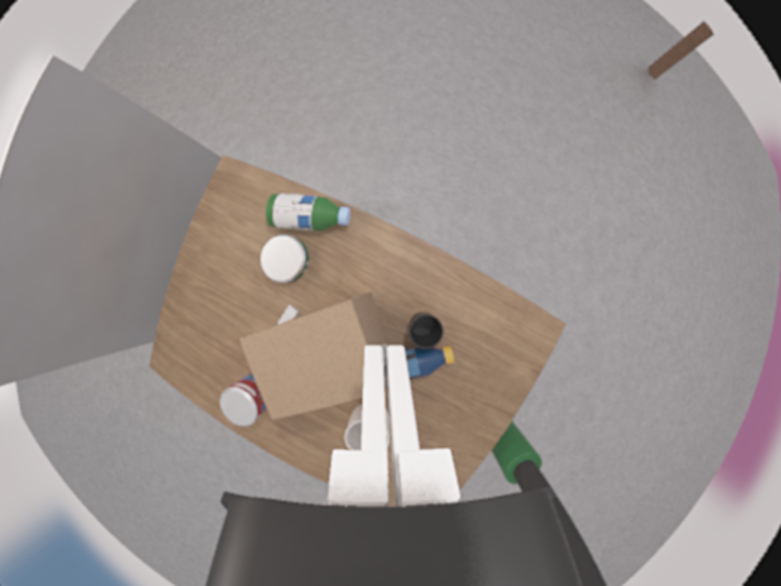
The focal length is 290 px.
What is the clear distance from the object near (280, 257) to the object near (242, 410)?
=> 18.0 centimeters
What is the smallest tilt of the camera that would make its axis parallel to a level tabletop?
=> 87 deg
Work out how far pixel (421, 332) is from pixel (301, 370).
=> 26.9 centimeters
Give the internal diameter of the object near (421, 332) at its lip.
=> 4.9 centimeters
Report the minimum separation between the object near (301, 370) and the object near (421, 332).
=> 4.0 centimeters
